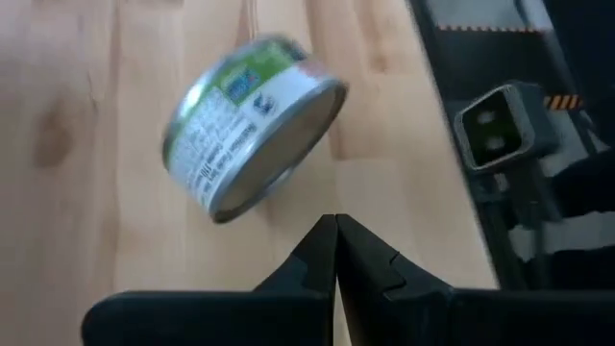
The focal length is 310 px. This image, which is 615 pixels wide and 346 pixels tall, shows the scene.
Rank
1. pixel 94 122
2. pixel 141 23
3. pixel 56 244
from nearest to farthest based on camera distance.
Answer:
pixel 56 244 → pixel 94 122 → pixel 141 23

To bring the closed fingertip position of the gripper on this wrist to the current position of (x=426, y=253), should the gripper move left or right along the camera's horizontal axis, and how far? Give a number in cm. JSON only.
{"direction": "right", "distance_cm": 6.2}

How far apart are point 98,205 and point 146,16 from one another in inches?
5.05

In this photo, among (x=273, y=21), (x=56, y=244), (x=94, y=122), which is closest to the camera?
(x=56, y=244)

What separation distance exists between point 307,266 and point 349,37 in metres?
0.21

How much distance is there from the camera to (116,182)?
6.50 inches

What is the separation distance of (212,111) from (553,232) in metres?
0.20

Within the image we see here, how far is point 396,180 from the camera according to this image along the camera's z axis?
0.20 metres

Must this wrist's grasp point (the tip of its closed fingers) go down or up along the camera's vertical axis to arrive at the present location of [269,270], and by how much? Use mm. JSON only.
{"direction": "down", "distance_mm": 32}

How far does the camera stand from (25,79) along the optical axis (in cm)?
17.3

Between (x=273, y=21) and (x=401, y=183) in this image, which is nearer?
(x=401, y=183)

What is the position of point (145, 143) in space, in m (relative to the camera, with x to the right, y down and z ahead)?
(-0.093, -0.018, 0.175)

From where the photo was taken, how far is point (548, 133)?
0.17m

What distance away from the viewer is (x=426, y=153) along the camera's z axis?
8.53 inches

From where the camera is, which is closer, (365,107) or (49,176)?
(49,176)

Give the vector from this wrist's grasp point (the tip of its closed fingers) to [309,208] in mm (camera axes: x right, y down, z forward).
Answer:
(-10, 0, 75)

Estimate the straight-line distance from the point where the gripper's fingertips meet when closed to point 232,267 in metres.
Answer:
0.08

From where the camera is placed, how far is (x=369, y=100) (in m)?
0.22

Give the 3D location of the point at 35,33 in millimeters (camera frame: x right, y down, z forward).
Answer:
(-163, -85, 183)

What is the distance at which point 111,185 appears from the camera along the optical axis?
16.4cm

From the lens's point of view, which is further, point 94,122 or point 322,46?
point 322,46

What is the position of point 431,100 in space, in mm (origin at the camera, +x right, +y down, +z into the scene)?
(93, -57, 234)

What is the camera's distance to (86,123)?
0.17 metres

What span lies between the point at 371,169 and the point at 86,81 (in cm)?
17.9

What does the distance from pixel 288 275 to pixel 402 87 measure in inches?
7.98

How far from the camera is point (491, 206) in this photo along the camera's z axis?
210mm
